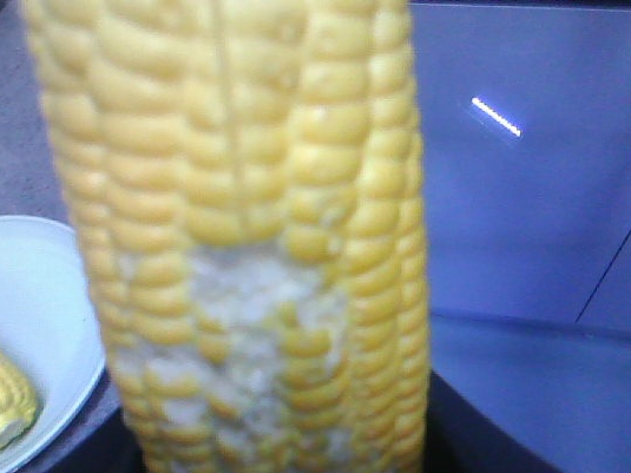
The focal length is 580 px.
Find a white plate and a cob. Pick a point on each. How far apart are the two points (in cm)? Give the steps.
White plate: pixel (7, 271), depth ~ 40.2 cm
Cob: pixel (235, 140), depth ~ 6.4 cm
Offset in the image plane ~ 18.7 cm
Depth offset = 40.2 - 6.4 = 33.8 cm
Total distance = sqrt(offset in the image plane**2 + depth offset**2) = sqrt(18.7**2 + 33.8**2) = 38.6 cm
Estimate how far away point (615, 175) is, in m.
0.802
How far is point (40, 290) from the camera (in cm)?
39.0
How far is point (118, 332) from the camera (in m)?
0.076
